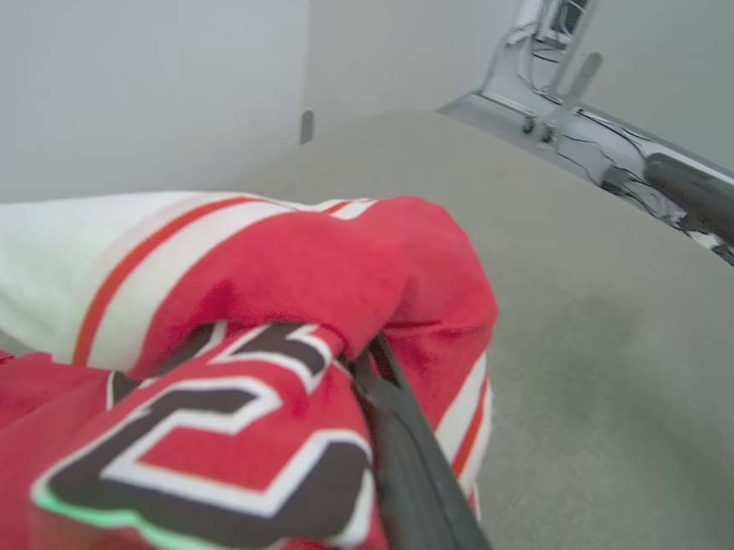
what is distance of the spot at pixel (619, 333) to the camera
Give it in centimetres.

34.1

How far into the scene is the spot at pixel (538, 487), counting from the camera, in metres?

0.246

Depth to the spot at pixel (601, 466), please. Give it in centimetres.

26.6

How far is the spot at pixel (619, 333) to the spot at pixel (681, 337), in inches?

2.5

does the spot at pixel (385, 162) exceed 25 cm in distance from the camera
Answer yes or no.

Yes

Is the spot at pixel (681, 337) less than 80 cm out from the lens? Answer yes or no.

Yes

